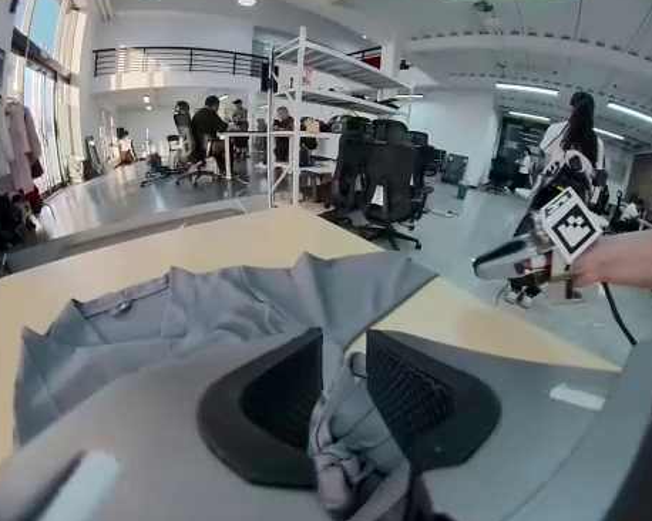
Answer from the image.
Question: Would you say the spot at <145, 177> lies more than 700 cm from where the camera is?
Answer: no

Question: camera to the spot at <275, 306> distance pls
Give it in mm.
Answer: 312

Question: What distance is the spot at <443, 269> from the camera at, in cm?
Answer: 181.6

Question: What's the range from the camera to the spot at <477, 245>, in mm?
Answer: 2232

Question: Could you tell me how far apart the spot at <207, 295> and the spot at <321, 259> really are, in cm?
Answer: 21.2

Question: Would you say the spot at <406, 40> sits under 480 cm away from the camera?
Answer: yes

